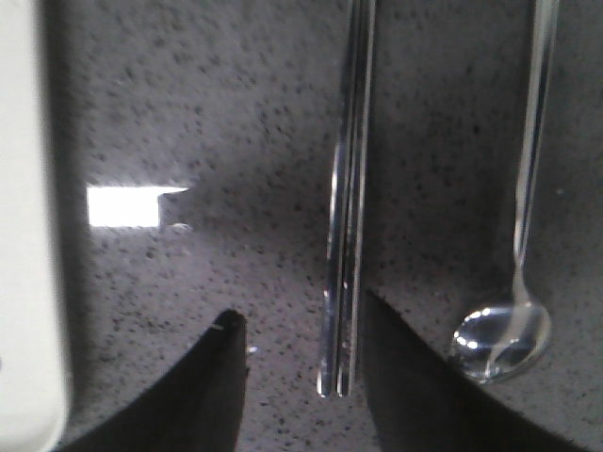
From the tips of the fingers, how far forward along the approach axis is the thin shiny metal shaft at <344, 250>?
5.7 centimetres.
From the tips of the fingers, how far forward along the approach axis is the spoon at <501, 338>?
5.6 centimetres.
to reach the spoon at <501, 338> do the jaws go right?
Yes.
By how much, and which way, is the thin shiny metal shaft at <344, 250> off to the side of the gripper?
Right 1.3 centimetres.
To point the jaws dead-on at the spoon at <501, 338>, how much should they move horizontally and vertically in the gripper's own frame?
Right 7.6 centimetres / down 3.8 centimetres.
